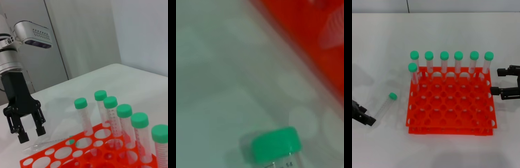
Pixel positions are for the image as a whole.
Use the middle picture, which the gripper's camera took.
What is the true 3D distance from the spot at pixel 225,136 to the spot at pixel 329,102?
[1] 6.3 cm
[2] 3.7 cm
[1]

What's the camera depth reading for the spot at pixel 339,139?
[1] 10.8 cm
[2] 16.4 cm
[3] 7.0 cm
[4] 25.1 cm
[4]

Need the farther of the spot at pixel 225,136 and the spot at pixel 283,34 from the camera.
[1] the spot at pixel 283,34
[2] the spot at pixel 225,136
[1]

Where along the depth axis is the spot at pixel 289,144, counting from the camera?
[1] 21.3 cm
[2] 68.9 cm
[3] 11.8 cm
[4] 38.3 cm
[1]

